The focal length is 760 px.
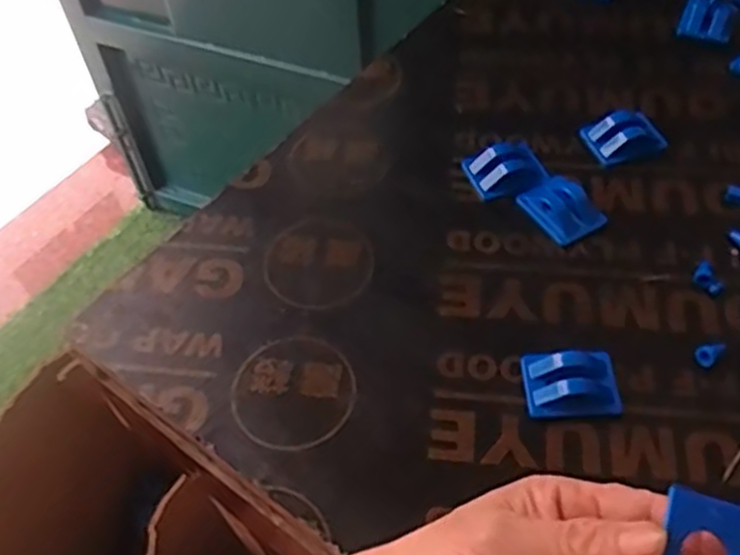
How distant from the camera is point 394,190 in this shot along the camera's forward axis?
18.33 inches

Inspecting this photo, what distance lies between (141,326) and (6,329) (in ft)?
3.773

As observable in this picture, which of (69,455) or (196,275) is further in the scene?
(69,455)

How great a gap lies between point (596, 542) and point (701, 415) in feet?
0.468

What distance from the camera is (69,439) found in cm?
83.9

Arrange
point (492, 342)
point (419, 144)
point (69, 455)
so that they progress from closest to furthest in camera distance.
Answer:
point (492, 342) → point (419, 144) → point (69, 455)

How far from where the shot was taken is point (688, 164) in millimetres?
465

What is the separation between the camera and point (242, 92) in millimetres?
1236

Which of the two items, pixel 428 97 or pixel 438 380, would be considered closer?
pixel 438 380

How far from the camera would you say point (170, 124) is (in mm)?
1388

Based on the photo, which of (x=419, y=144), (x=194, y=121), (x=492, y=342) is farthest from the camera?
(x=194, y=121)

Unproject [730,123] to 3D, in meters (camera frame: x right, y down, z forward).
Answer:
(0.230, -0.098, 0.487)

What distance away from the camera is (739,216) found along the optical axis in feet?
1.445

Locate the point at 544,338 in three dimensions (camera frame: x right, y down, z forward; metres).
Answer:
(0.091, 0.032, 0.399)

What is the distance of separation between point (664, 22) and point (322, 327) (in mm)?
348

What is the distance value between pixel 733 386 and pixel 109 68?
3.843ft

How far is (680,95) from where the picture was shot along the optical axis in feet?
1.670

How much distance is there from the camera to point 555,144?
48.2 cm

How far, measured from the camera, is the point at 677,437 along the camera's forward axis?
36.4 centimetres

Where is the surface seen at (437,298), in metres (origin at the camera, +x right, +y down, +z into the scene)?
(0.037, 0.011, 0.416)

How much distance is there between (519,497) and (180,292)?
222 millimetres

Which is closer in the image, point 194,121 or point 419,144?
point 419,144

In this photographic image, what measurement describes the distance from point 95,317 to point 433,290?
18.6 centimetres
